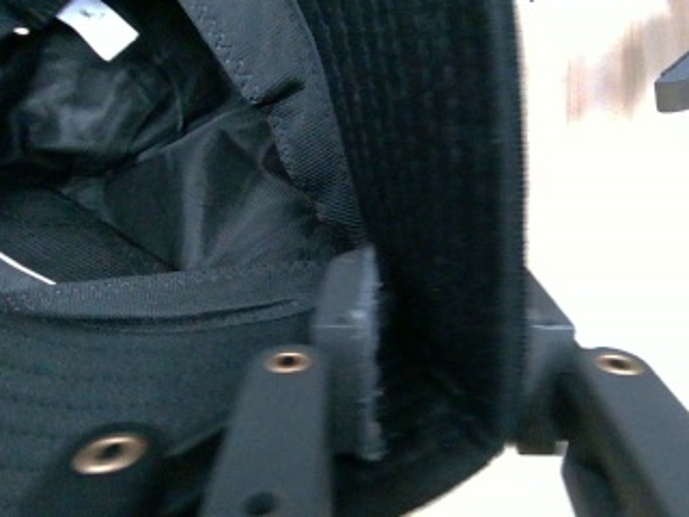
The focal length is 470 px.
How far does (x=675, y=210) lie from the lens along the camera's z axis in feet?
0.606

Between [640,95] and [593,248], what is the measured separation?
0.091 m

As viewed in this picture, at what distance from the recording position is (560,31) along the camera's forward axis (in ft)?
0.808

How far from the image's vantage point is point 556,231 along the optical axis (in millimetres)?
193

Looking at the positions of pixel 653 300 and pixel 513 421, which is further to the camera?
pixel 653 300

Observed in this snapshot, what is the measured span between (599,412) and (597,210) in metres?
0.159

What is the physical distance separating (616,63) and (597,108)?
0.109 ft

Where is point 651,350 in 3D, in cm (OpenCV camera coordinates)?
(11.3, 3.4, 16.3)

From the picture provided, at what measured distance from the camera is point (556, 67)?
9.25 inches

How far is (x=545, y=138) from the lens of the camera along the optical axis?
0.708 ft

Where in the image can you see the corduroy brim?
(433, 162)

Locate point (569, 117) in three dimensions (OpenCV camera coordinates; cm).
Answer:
(11.0, -6.9, 21.9)

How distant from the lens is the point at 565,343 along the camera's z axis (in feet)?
0.237

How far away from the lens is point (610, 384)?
0.062 m

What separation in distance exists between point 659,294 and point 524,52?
14.8cm

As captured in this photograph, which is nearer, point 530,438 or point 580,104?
point 530,438

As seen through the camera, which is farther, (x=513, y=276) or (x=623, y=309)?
(x=623, y=309)

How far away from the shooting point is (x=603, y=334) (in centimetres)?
16.9
